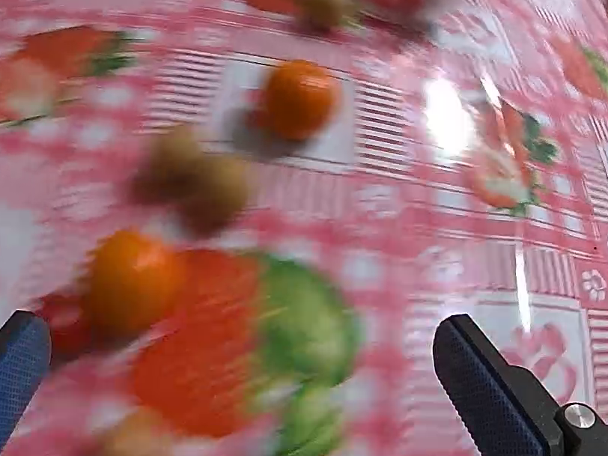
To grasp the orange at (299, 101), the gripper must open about 32 mm.
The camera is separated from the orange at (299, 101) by 200 mm.
